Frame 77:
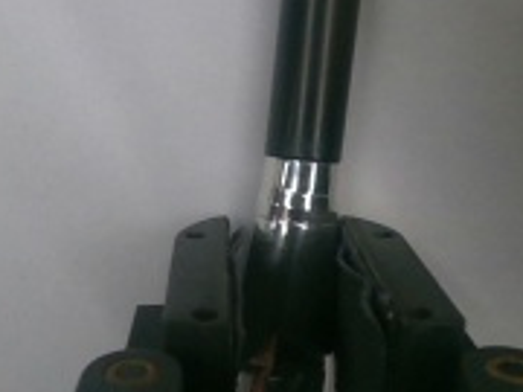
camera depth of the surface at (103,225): 10.8 cm
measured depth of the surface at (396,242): 8.7 cm
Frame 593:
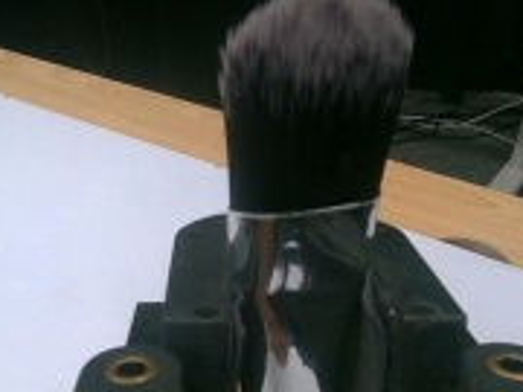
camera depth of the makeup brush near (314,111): 7.5 cm
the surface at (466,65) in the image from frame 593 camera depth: 202.4 cm
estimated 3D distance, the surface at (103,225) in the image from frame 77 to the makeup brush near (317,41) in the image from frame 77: 4.9 cm
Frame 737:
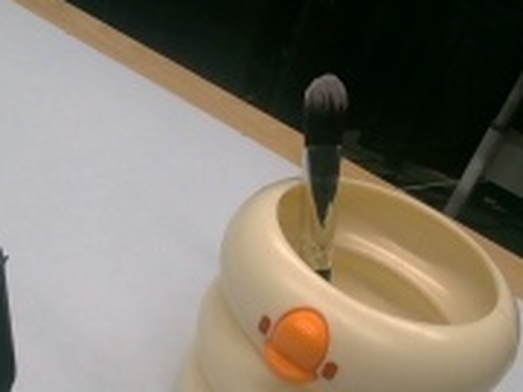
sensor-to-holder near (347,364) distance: 17.6 cm
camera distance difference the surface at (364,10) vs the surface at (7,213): 180.7 cm
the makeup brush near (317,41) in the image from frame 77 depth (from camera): 8.4 cm
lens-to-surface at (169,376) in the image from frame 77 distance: 6.4 cm
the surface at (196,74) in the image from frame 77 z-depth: 10.6 cm
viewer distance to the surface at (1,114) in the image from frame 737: 40.8 cm
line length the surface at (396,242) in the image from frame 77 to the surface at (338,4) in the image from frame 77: 3.2 cm
